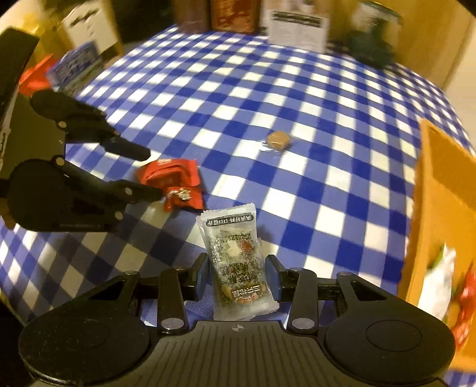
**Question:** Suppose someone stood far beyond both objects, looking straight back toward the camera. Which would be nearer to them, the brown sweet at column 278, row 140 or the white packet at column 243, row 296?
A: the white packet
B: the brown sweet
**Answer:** B

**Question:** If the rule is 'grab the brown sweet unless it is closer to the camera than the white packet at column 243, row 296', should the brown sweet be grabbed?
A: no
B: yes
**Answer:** B

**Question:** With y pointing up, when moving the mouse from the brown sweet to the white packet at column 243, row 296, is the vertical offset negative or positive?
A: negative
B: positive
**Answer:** A

